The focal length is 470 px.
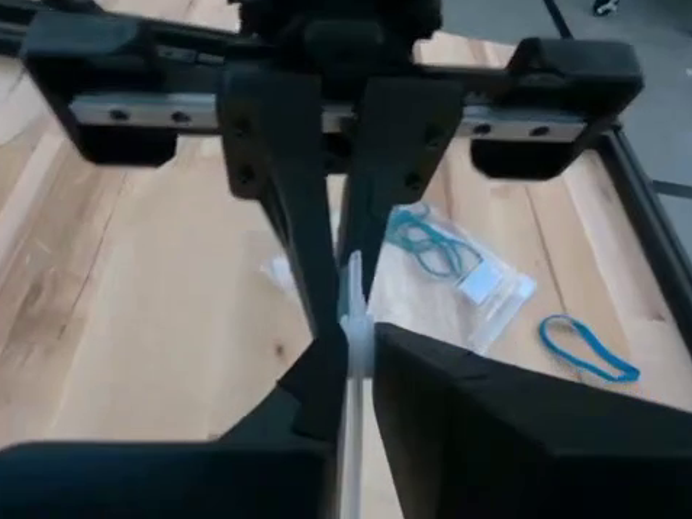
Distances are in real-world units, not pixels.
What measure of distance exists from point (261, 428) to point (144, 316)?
0.904ft

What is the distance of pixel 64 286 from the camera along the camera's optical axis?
30.3 centimetres

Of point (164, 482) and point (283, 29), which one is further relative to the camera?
point (283, 29)

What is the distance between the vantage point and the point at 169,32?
1.509 feet

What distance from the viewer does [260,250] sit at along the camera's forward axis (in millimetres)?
356

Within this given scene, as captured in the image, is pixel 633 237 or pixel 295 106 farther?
pixel 633 237

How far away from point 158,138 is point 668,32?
316.7cm

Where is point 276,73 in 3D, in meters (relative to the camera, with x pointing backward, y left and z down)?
(-0.132, 0.020, -0.053)

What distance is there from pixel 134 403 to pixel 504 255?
1.004 feet

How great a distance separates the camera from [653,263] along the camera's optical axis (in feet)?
1.428

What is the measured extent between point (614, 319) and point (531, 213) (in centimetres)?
11.3

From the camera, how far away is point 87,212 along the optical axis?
13.39 inches

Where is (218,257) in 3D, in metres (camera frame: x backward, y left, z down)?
(-0.343, 0.096, -0.002)

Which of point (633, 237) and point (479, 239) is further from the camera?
point (633, 237)

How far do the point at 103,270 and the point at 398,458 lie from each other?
297mm

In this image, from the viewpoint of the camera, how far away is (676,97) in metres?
2.190

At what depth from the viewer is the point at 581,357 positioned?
36.4 centimetres

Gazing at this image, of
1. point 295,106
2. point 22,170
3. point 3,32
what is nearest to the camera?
point 295,106

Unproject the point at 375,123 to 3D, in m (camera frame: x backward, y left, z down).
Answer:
(-0.135, -0.008, -0.039)

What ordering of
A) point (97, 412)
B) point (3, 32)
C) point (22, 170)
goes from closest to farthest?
point (97, 412) → point (22, 170) → point (3, 32)

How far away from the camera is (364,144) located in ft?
0.449

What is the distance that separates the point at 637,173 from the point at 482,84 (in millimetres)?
407

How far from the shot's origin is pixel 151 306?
30.9cm
